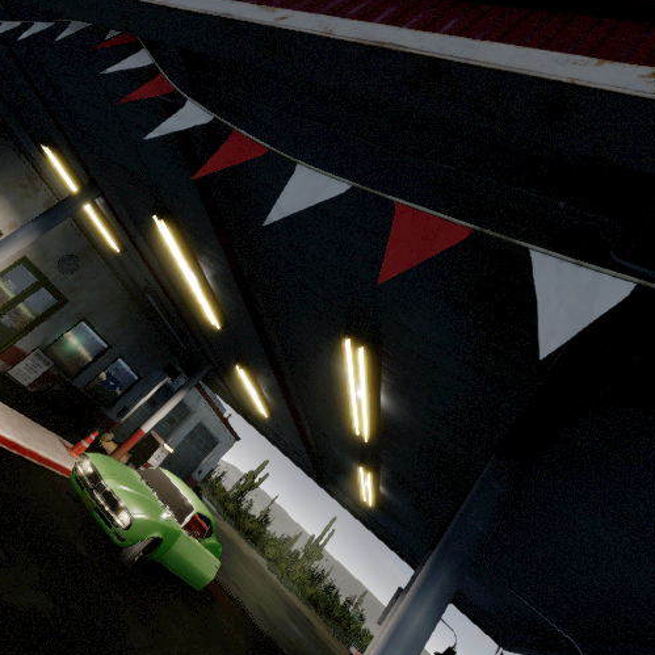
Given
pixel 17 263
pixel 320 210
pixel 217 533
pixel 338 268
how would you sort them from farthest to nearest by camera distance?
1. pixel 217 533
2. pixel 17 263
3. pixel 338 268
4. pixel 320 210

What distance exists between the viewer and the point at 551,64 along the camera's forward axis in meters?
1.55

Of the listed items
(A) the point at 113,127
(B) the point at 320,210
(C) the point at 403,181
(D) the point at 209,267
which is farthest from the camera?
(D) the point at 209,267

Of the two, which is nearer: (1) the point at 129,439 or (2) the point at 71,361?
(1) the point at 129,439

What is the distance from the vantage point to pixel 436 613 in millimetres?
3439

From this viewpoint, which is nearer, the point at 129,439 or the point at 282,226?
the point at 282,226

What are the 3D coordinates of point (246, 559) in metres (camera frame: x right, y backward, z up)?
(-4.82, -25.02, -13.42)

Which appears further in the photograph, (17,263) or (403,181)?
(17,263)

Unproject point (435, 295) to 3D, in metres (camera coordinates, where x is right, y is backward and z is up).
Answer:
(0.82, -3.32, 0.26)

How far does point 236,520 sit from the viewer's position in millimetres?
45032

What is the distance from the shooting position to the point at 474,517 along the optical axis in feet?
12.3

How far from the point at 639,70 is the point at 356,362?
384cm

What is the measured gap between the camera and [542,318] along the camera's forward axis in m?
1.26

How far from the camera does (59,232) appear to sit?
34.0 ft

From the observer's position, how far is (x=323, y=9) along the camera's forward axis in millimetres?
2149

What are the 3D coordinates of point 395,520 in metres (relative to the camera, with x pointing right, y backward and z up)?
(1.64, -10.83, -4.71)

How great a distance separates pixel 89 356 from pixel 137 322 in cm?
182

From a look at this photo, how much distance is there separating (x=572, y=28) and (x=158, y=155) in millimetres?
4439

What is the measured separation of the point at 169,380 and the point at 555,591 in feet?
51.6

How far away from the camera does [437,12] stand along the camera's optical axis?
1963 mm

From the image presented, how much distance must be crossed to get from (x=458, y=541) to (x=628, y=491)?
4.43 feet

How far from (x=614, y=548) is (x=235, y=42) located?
5338 millimetres

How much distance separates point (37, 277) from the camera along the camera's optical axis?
10561 millimetres
